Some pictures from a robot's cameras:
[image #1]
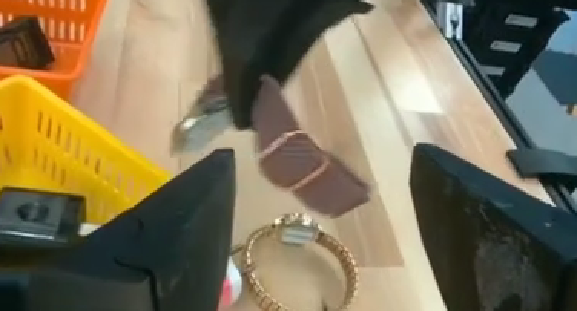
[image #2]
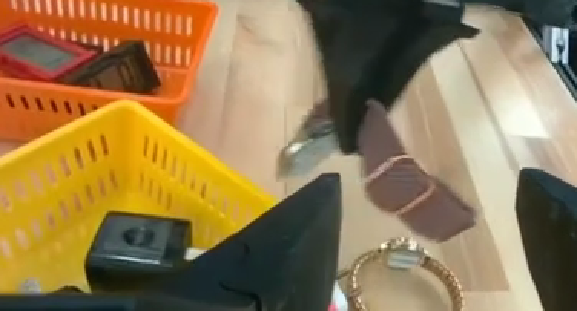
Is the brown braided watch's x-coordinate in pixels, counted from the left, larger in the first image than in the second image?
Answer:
no
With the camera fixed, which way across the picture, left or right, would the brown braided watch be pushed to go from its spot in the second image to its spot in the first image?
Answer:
left
